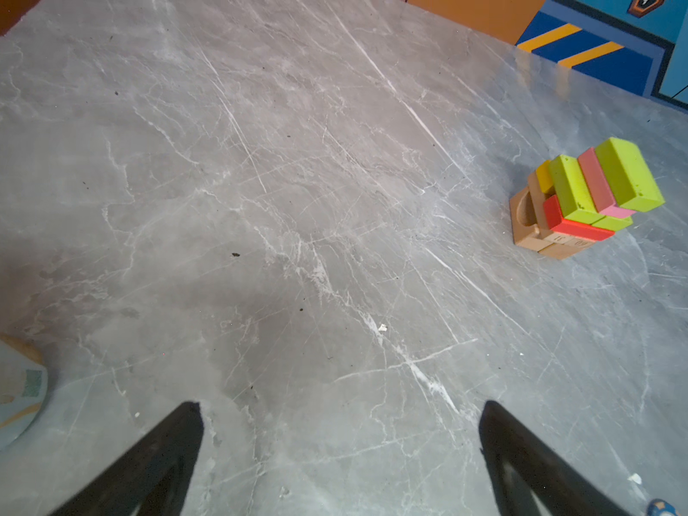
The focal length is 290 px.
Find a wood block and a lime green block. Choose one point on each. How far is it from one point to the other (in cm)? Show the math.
Wood block: pixel (607, 207), depth ≈ 24.8 cm
Lime green block: pixel (636, 192), depth ≈ 23.2 cm
Offset in the image plane ≈ 1.1 cm
Depth offset = 24.8 - 23.2 = 1.6 cm
Distance = sqrt(offset in the image plane^2 + depth offset^2) = sqrt(1.1^2 + 1.6^2) = 1.9 cm
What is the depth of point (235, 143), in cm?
28.8
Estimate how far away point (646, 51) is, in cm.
48.5
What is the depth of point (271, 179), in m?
0.282
